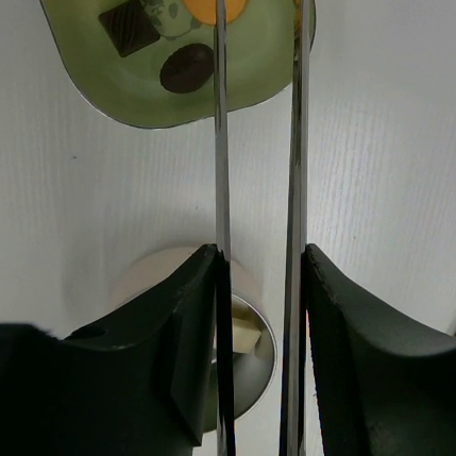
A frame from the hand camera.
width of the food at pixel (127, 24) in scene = 2.6 centimeters
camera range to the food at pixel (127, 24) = 24.3 centimeters
